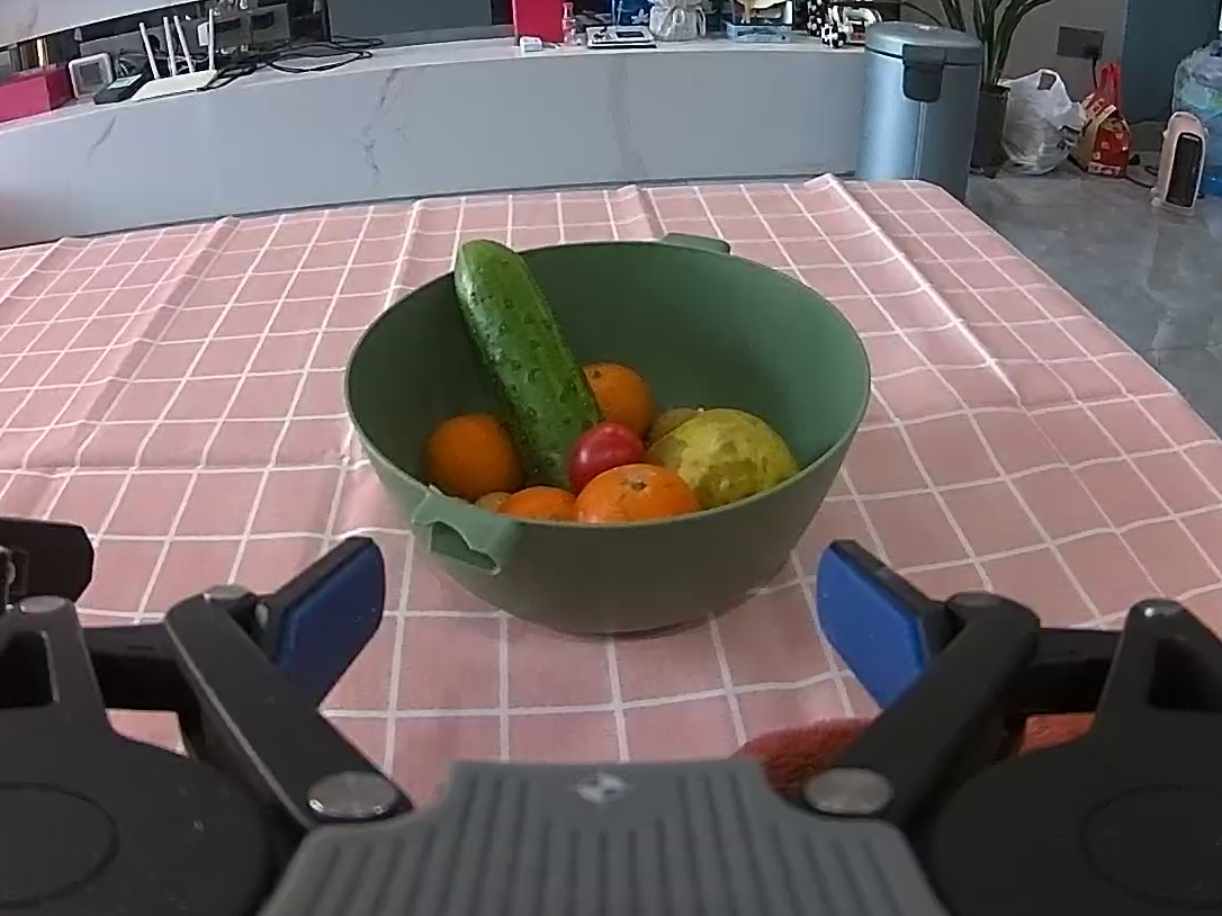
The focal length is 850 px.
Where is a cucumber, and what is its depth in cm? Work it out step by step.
Location: (513, 326)
Edge pixels: (492, 374), (566, 343)
Span in the image = √((566 − 492)² + (374 − 343)²) = 80 px
Actual span ≈ 3.3 cm
Depth = focal length × actual span / span in the image = 850 × 3.3 / 80 = 35.1 cm
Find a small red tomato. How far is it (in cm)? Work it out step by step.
Location: (607, 448)
Edge pixels: (569, 466), (637, 434)
Span in the image = √((637 − 569)² + (466 − 434)²) = 75 px
Actual span ≈ 2.7 cm
Depth = focal length × actual span / span in the image = 850 × 2.7 / 75 = 30.6 cm
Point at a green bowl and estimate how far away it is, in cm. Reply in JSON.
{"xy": [713, 326], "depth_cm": 39.0}
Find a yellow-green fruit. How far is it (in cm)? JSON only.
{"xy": [726, 454], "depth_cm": 29.0}
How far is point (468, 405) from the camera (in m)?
0.384
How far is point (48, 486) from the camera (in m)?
0.365
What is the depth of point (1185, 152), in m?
1.682
